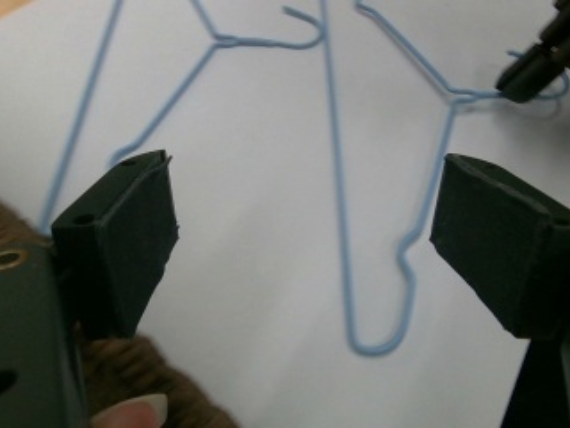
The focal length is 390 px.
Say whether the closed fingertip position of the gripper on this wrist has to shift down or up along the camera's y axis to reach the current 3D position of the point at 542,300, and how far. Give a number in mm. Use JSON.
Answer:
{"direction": "down", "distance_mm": 23}

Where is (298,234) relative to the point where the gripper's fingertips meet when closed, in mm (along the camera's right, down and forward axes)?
(4, 18, 145)

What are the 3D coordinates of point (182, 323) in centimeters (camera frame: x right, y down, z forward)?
(-5.8, 6.2, 22.0)

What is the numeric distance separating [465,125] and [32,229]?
302 mm

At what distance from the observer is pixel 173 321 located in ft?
0.721

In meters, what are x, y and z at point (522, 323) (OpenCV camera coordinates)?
(0.051, 0.023, 0.082)

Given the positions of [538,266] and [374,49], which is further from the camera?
[374,49]

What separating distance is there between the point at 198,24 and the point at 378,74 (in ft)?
0.572

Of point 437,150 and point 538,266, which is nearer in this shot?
point 538,266

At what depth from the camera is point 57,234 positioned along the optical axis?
73mm

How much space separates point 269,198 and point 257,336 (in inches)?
3.66

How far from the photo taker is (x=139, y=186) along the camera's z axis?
0.088 m

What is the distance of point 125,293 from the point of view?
0.081 metres

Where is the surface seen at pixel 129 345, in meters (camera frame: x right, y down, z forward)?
(-0.040, 0.034, 0.098)

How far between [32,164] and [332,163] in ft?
0.703

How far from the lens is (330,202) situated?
0.875ft

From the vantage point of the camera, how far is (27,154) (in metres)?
0.277

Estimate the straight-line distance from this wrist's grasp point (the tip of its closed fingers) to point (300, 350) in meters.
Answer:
0.134

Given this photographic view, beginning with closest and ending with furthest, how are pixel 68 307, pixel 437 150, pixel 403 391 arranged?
1. pixel 68 307
2. pixel 403 391
3. pixel 437 150

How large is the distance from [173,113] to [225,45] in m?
0.091

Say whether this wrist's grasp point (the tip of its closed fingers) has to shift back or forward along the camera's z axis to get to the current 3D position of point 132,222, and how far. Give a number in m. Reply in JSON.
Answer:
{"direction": "back", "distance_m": 0.023}

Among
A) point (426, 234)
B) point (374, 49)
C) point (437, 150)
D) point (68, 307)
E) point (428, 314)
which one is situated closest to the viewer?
point (68, 307)

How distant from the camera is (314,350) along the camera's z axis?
216mm

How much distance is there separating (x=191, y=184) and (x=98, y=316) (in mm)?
196

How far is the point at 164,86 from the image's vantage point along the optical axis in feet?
1.046

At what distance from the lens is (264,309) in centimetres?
22.6
